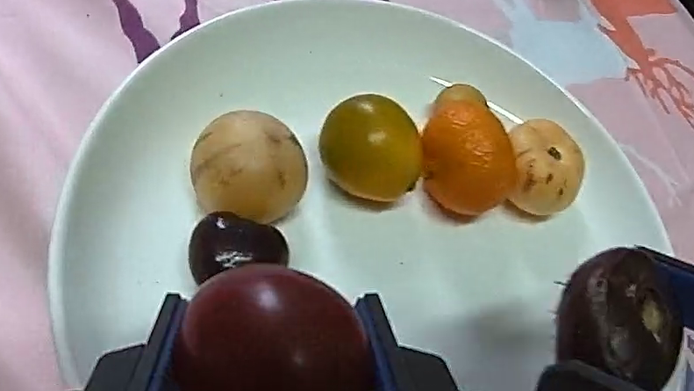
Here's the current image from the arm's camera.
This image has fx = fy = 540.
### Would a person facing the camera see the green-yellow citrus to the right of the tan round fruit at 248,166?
no

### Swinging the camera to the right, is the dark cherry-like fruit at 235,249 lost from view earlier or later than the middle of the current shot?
earlier

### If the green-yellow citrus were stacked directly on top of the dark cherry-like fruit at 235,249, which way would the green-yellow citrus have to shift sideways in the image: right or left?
left

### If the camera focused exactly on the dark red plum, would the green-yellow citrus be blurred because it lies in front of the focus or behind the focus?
behind the focus

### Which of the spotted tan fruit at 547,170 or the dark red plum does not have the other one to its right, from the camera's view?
the spotted tan fruit

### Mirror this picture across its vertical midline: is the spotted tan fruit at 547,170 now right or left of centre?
left

